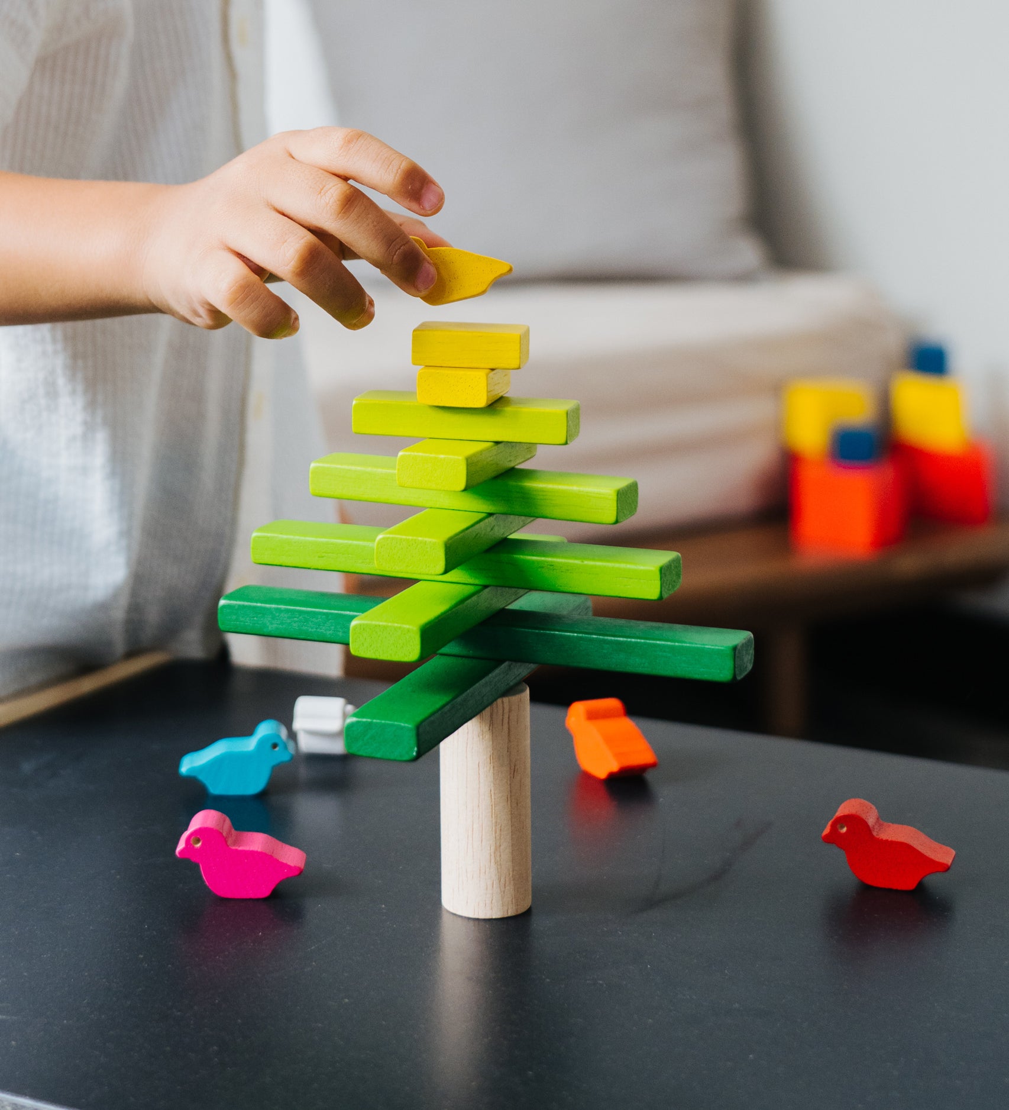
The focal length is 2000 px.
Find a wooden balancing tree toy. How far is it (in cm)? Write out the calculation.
Position in the image: (474, 587)
Edges: (441, 249), (507, 915)
Size in pixels = sqrt((507 - 441)^2 + (915 - 249)^2) = 669 px
Real size: about 18.7 cm
Distance from the camera = focal length * real size / size in pixels = 2000 * 18.7 / 669 = 55.9 cm
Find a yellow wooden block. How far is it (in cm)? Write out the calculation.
Position in the image: (471, 345)
Edges: (413, 344), (529, 347)
Size in pixels = sqrt((529 - 413)^2 + (347 - 344)^2) = 116 px
Real size: about 3.2 cm
Distance from the camera = focal length * real size / size in pixels = 2000 * 3.2 / 116 = 55.2 cm
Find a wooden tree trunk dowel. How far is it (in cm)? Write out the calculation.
Position in the image: (488, 812)
Edges: (482, 916), (500, 698)
Size in pixels = sqrt((500 - 482)^2 + (916 - 698)^2) = 219 px
Real size: about 6.2 cm
Distance from the camera = focal length * real size / size in pixels = 2000 * 6.2 / 219 = 56.6 cm
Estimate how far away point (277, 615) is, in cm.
57.2
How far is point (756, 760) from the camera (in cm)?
68.8
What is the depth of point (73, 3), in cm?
69.0
